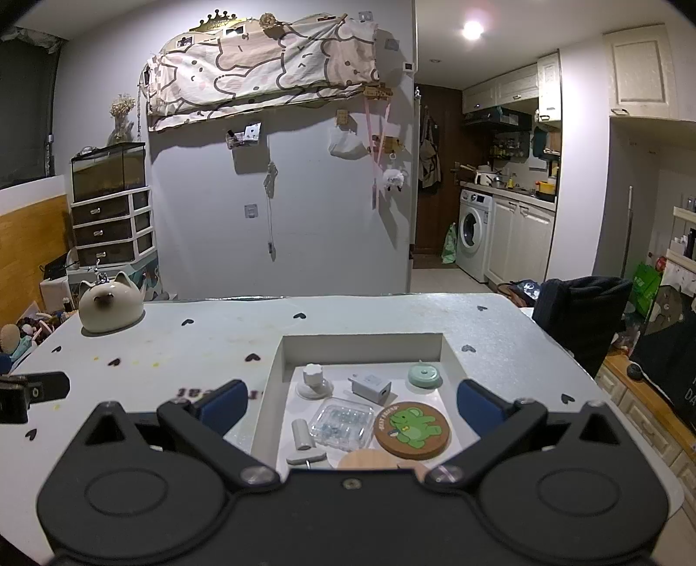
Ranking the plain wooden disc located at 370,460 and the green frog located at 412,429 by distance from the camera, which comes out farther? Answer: The green frog.
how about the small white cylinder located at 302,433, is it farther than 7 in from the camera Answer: Yes.
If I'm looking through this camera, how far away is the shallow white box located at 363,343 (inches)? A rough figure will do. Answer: 21 in.
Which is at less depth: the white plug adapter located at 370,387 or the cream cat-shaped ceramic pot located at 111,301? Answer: The white plug adapter.
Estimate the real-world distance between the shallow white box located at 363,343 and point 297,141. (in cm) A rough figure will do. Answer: 97 cm.
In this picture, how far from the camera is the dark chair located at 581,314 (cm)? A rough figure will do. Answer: 66 cm.
